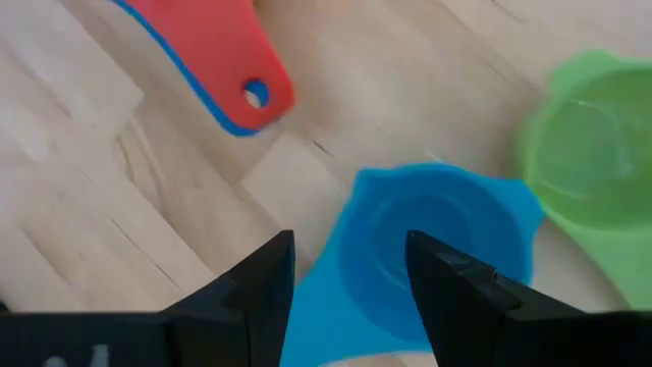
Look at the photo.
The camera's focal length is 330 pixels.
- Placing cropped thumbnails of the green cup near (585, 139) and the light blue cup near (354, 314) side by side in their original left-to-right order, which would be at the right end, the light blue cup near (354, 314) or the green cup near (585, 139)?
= the green cup
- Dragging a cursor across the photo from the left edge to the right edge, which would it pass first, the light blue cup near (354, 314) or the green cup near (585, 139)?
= the light blue cup
